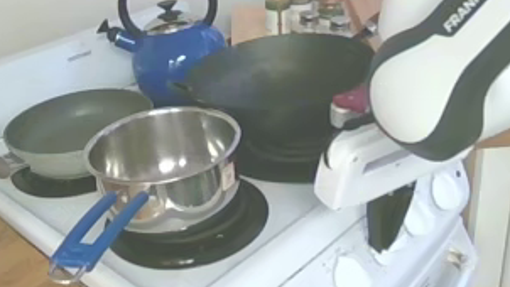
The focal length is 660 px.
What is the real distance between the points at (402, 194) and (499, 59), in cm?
30.9
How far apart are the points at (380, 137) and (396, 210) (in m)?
0.12
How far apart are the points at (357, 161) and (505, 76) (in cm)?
18.0
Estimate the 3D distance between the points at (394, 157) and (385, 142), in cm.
3.3
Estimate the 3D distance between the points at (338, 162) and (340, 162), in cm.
0.2
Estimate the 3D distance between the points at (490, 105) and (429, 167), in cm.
23.9
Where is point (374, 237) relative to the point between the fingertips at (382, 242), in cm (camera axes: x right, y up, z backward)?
-1.1, 0.7, 0.6
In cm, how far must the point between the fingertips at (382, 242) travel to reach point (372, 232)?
1.9
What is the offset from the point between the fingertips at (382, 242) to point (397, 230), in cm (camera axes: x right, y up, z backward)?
1.3, 1.7, 1.5
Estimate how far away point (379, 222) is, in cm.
71.6
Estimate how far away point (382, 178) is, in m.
0.66
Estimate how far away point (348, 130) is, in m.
0.62
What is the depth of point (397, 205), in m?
0.71
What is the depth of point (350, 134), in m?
0.62
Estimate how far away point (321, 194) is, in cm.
64.7
